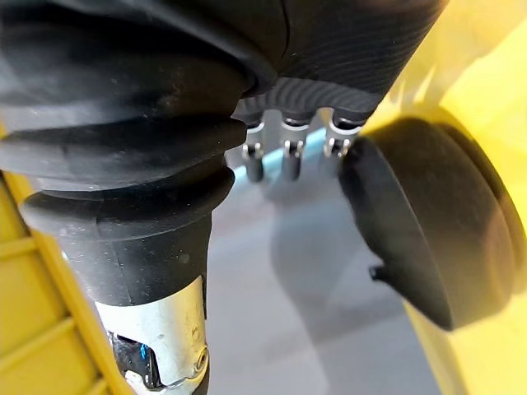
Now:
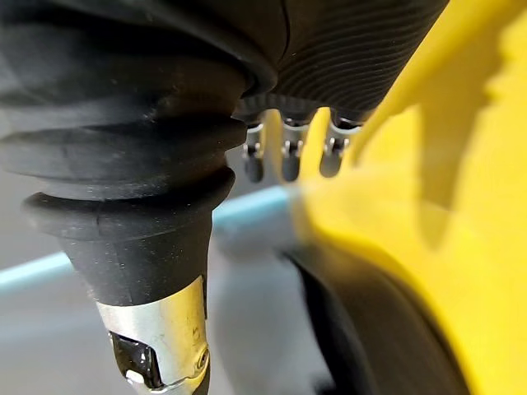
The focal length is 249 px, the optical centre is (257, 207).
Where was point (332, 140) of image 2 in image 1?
on the gripper
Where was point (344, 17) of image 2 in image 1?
on the gripper
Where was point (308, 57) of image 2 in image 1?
on the gripper
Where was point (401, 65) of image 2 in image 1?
on the gripper
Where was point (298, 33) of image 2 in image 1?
on the gripper
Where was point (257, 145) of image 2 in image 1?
on the gripper
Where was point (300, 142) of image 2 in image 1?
on the gripper
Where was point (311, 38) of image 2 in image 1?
on the gripper
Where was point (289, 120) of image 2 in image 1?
on the gripper
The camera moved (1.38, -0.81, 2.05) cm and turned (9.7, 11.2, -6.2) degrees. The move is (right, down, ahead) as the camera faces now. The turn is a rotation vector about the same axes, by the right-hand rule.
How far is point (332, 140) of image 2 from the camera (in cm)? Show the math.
Same point in image 1: it moves with the camera, so can't triangulate
Estimated depth ≈ 15.2 cm
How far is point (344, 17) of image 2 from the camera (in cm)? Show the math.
Same point in image 1: it moves with the camera, so can't triangulate
Estimated depth ≈ 6.8 cm
